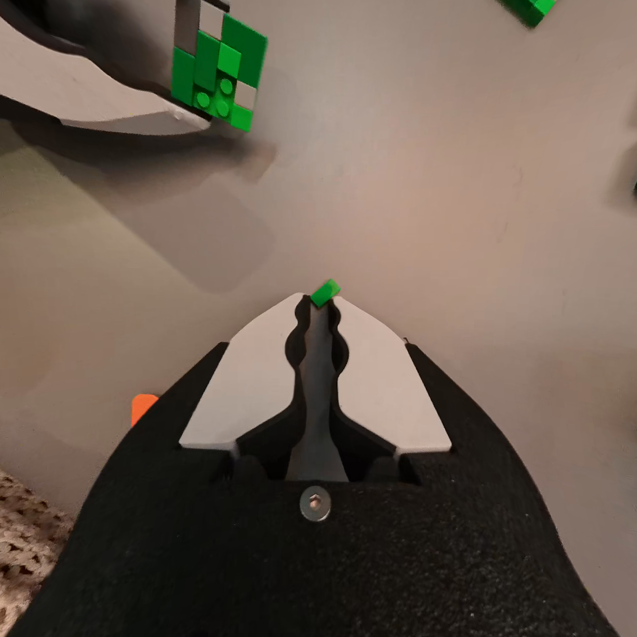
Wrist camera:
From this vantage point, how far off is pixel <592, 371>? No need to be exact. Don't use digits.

Fifteen centimetres.

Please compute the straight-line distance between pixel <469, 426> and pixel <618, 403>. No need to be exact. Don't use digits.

Sixteen centimetres.

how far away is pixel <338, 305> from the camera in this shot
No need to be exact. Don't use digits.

Twelve centimetres.

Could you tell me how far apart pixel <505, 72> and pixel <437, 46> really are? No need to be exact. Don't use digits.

Four centimetres.

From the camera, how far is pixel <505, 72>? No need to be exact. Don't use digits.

Fourteen centimetres.

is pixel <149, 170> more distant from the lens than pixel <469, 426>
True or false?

True.

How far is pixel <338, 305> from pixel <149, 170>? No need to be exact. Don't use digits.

Twelve centimetres.

